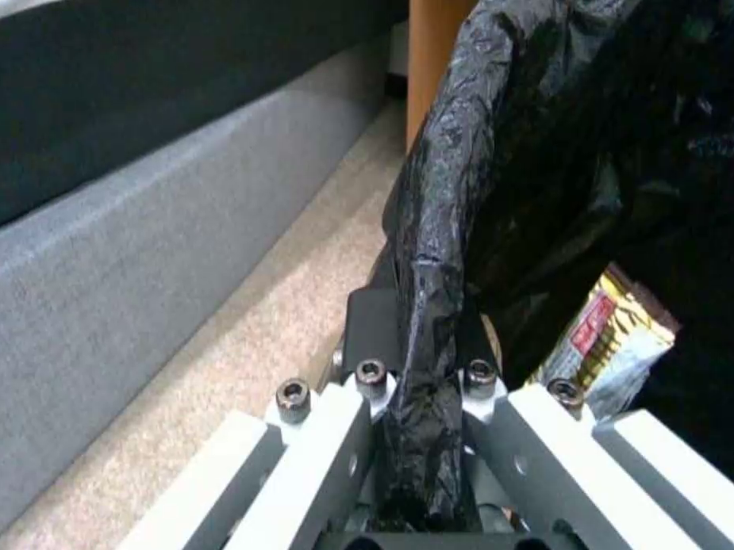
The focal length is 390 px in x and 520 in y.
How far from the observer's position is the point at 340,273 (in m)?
0.58

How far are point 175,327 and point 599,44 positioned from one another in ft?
1.58

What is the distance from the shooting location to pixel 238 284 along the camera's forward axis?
1.858 ft

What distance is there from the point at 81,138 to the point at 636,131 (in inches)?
16.69

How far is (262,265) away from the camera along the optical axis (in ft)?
1.96

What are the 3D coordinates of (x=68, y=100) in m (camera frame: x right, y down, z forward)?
(-0.254, -0.112, 0.330)

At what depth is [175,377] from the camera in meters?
0.47

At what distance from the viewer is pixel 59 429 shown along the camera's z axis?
38.4 centimetres

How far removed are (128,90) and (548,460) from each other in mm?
428

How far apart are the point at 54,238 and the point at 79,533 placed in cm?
20.6

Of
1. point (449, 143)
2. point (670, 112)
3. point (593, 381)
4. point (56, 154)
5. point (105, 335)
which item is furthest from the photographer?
point (105, 335)

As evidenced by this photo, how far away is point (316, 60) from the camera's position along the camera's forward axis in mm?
604

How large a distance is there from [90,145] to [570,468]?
1.412ft

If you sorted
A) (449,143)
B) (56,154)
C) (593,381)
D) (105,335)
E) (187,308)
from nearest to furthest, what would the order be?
(449,143), (593,381), (56,154), (105,335), (187,308)

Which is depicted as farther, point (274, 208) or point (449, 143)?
point (274, 208)

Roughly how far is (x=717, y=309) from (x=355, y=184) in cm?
59.6

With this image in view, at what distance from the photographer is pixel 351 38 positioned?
2.167ft

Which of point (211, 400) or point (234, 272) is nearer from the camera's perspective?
point (211, 400)

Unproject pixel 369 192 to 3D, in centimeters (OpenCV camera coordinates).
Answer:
(0.5, -11.7, 72.9)

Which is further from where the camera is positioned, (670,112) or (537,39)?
(670,112)

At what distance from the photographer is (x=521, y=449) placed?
0.261 feet

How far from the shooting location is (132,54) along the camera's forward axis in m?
0.36

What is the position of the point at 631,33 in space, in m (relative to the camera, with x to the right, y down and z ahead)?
(0.093, -0.064, 0.136)
